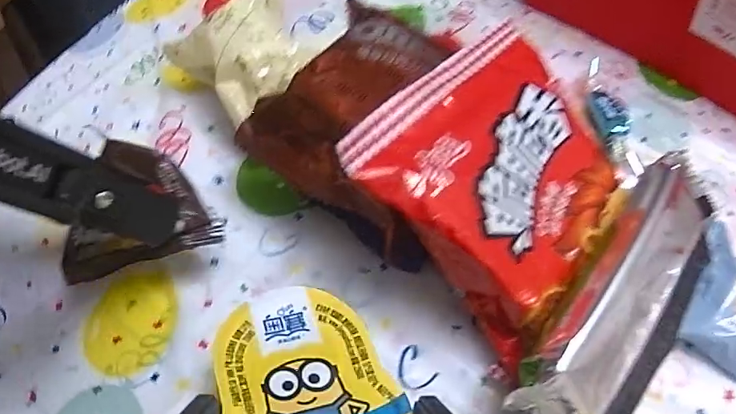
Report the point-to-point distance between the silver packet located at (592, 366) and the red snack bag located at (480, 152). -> 0.076 m.
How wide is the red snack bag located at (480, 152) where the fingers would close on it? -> 0.083 m.
